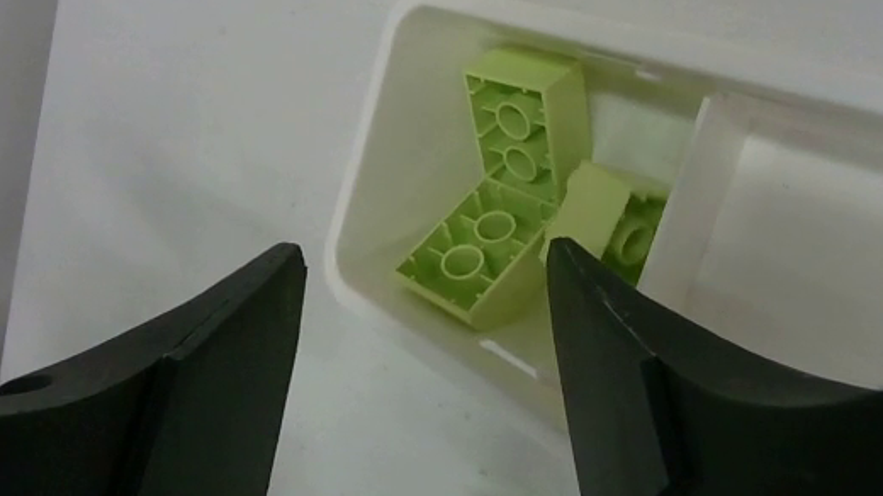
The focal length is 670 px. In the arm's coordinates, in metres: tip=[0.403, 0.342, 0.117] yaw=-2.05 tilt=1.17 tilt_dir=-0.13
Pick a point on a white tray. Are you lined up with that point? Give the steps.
White tray: pixel (824, 235)
Where the gripper would land, going straight down: (605, 261)
Offset right in the image ≈ 0.064 m
Offset up in the image ≈ 0.004 m
Image right, in the arm's axes = (cos(yaw), sin(yaw)) = (cos(-2.05), sin(-2.05)) = (-0.461, -0.887)
Image up, in the arm's axes = (-sin(yaw), cos(yaw)) = (0.887, -0.461)
Move = offset right × image right + offset up × image up = 0.064 × (-0.461, -0.887) + 0.004 × (0.887, -0.461) = (-0.026, -0.059) m
Target = tip + move = (0.403, 0.342) + (-0.026, -0.059) = (0.377, 0.283) m
Length of the move = √((-0.026)² + (-0.059)²) = 0.064 m
Lined up (within 0.02 m)? 0.064 ≥ 0.02, so no
